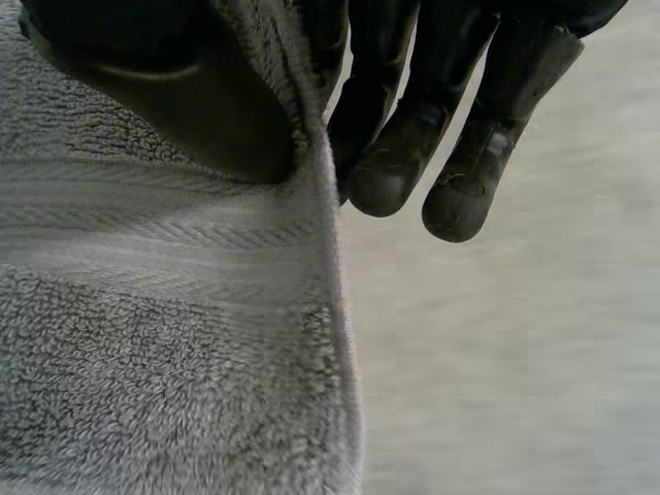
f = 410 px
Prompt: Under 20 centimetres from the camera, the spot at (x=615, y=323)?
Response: No.

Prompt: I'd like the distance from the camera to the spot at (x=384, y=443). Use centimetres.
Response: Its depth is about 51.6 centimetres.

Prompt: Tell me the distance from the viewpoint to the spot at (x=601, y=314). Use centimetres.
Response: That's 48.1 centimetres.

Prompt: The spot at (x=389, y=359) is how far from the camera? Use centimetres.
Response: 52.2 centimetres or so.

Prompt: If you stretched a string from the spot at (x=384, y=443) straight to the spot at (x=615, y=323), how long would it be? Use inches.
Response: That's roughly 12.4 inches.

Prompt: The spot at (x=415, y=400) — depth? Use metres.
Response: It's roughly 0.512 metres from the lens.

